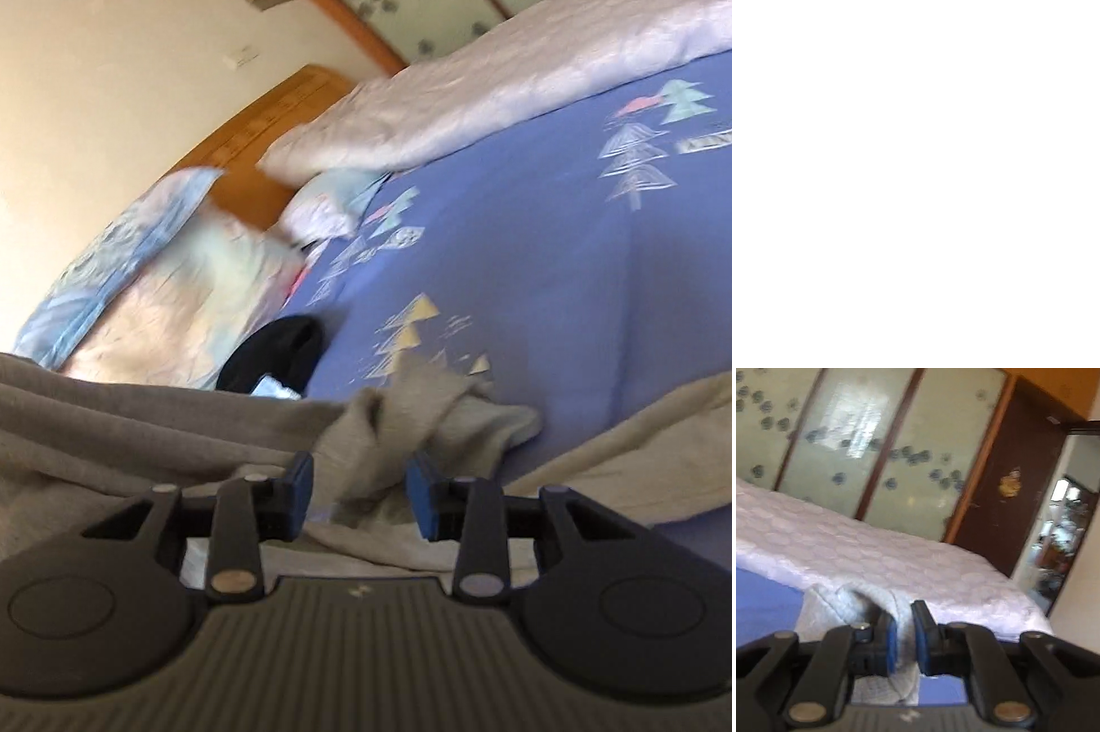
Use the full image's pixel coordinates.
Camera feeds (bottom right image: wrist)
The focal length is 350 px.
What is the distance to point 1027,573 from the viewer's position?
3.432 meters

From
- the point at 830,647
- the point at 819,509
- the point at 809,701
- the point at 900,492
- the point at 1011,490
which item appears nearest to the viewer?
the point at 809,701

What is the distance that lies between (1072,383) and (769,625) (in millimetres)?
2986

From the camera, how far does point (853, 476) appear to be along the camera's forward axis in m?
2.403

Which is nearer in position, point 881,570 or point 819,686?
point 819,686

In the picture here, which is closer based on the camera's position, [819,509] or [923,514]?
[819,509]

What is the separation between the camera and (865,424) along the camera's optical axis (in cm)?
231.2

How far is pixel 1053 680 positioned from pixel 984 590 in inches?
52.28

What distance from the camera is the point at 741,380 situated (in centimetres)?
198.0

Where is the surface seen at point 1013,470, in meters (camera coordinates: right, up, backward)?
(0.847, 0.696, -2.940)

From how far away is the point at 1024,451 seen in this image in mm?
2921

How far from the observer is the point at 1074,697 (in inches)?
2.47

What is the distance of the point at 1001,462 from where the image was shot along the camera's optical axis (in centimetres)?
285.8

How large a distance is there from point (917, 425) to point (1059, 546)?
6.386 ft

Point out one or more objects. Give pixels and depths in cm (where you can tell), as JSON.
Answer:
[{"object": "blue bedsheet", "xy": [738, 627], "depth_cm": 71.5}, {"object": "grey pants", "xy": [849, 608]}]

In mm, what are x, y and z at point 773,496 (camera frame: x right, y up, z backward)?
(-722, 262, -1617)

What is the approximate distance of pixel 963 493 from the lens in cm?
262.0

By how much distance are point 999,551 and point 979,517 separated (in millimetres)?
440
